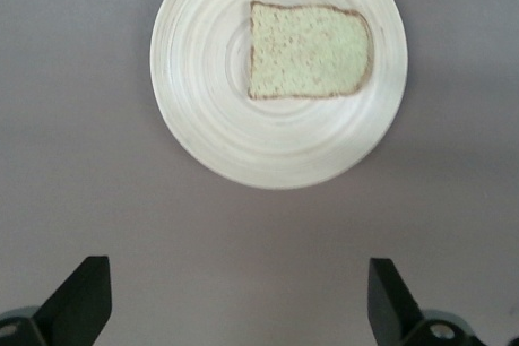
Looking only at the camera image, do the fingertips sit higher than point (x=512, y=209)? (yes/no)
No.
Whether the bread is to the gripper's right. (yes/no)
Yes
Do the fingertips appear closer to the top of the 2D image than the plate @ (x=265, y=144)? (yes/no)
No.
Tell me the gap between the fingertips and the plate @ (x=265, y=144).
Distance from the claw tips to the plate is estimated at 39.2 centimetres.
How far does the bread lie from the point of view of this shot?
In this image, the depth of the bread is roughly 51.5 centimetres.
